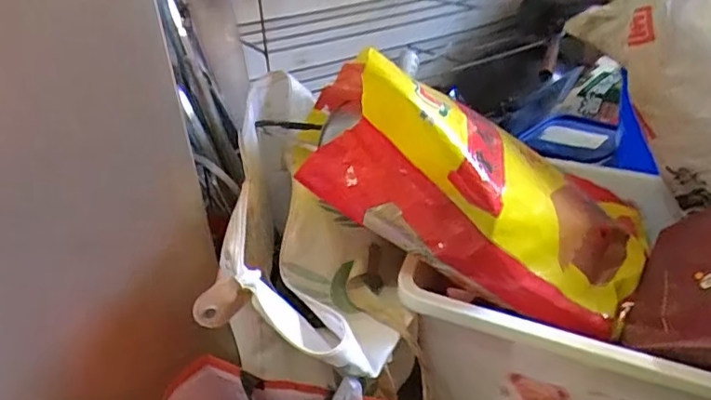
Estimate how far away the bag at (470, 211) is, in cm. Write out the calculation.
Opposite edges: (315, 102), (630, 294)
Actual span ≈ 40.0 cm
Span in pixels = √((630 - 315)² + (294 - 102)²) = 369 px
Focal length ≈ 560 px
Distance = focal length · actual span / span in pixels = 560 · 40.0 / 369 = 60.7 cm
